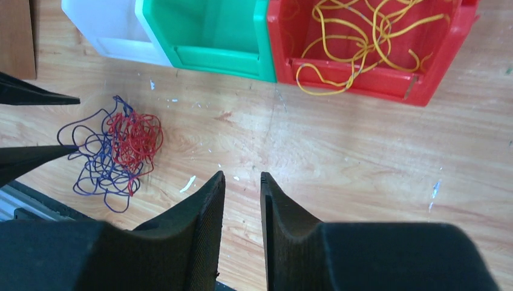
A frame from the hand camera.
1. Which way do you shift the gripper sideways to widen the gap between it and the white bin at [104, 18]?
right
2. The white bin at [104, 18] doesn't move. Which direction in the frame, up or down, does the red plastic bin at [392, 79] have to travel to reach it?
up
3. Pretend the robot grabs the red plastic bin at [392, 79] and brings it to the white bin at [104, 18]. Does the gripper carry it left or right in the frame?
left
